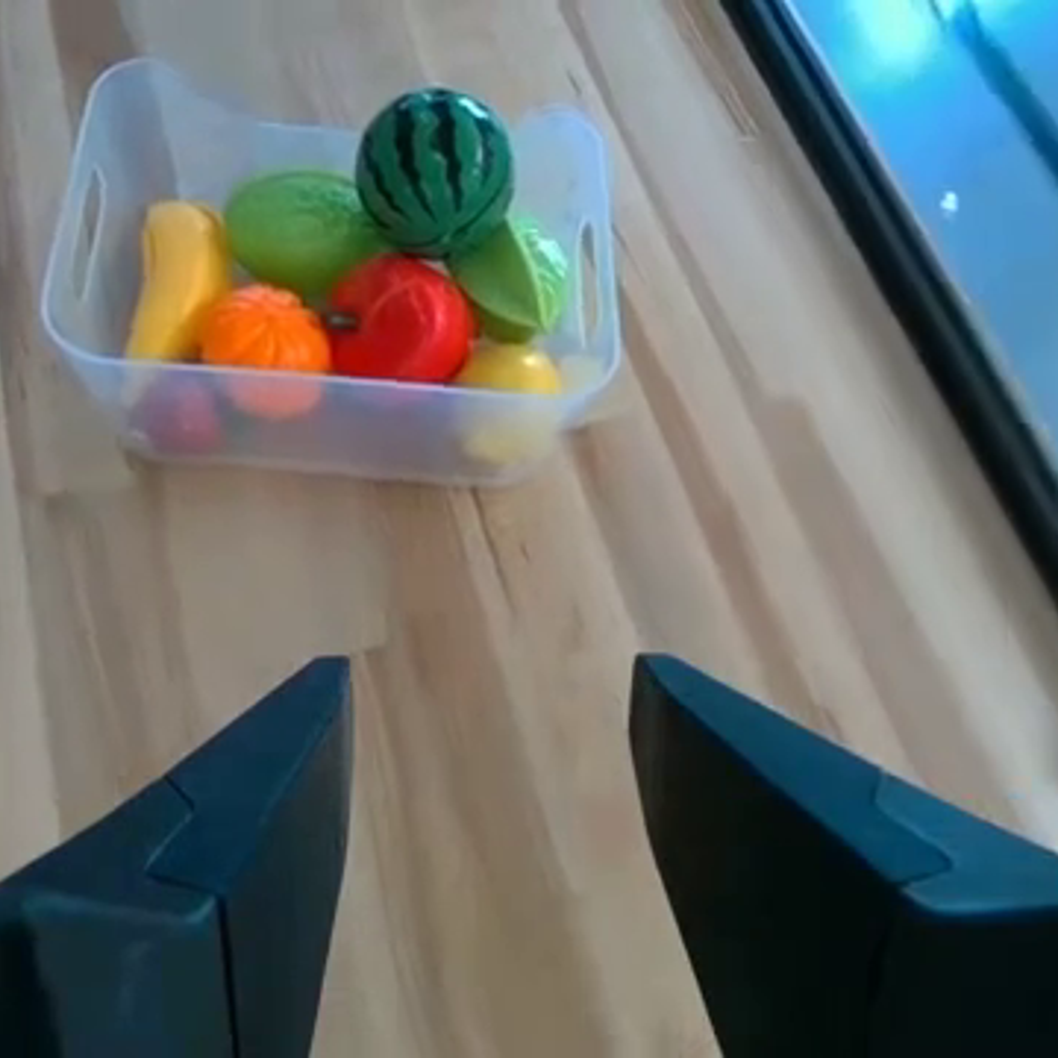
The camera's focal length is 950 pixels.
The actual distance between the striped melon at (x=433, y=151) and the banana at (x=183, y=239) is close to 10.8 cm.
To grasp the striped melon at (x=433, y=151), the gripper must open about 6.0 cm.
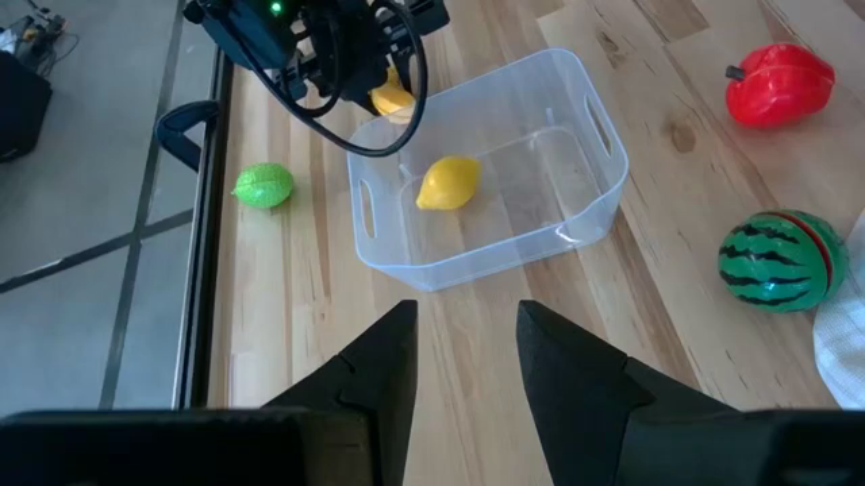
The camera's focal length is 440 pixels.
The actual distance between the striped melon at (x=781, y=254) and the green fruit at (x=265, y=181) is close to 43.1 cm.
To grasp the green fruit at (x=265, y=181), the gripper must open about 5.8 cm.
